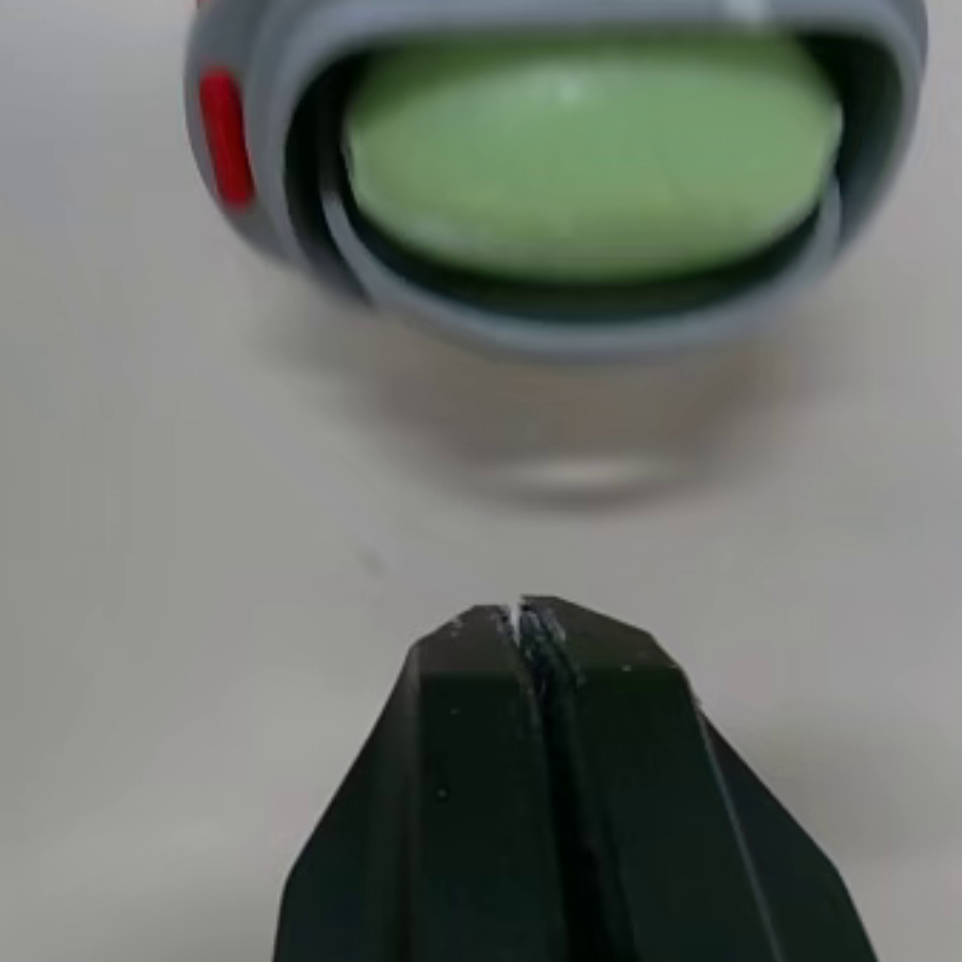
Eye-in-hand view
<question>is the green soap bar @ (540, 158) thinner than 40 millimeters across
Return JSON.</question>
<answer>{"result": true}</answer>
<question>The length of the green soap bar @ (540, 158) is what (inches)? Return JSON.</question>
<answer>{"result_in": 1.7}</answer>
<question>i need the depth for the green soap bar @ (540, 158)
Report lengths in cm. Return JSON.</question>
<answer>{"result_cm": 9.4}</answer>
